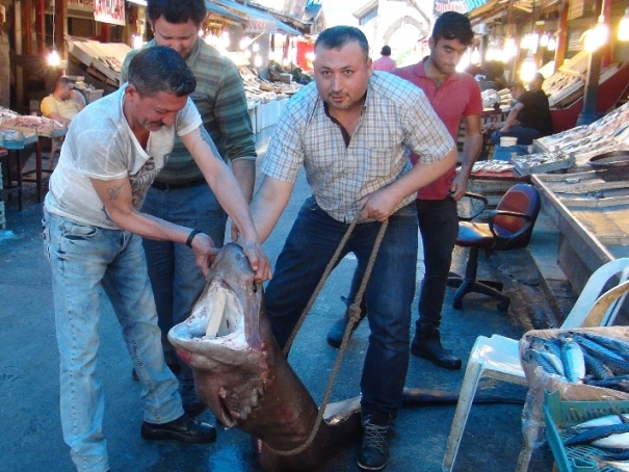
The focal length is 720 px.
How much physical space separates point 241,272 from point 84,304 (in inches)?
32.8

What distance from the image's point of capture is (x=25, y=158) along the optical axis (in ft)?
33.3

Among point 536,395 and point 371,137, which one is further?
point 371,137

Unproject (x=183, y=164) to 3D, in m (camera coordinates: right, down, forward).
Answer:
(-0.70, -0.38, 3.80)

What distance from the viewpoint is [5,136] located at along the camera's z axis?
8.48 metres

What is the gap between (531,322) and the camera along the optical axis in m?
5.77

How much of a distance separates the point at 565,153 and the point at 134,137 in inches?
260

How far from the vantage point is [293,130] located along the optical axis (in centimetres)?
349

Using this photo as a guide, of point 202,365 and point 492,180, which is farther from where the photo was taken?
point 492,180

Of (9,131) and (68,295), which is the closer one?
(68,295)

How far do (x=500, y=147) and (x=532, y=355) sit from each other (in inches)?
356

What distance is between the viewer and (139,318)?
3.48 metres

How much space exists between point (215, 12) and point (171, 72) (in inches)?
665

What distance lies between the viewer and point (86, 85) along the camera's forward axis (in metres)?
13.1

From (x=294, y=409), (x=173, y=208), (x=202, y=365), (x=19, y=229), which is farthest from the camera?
(x=19, y=229)

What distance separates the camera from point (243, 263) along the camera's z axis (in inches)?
110

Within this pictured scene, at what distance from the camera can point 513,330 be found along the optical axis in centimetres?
563

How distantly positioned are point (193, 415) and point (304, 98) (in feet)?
6.14

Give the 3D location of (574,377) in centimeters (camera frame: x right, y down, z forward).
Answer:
(93, 51, 257)

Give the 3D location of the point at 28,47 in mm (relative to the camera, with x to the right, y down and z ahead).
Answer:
(-5733, -3783, 14331)

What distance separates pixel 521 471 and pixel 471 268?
340cm

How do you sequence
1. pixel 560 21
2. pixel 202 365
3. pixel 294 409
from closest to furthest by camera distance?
pixel 202 365, pixel 294 409, pixel 560 21

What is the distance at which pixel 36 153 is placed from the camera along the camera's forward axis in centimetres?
928
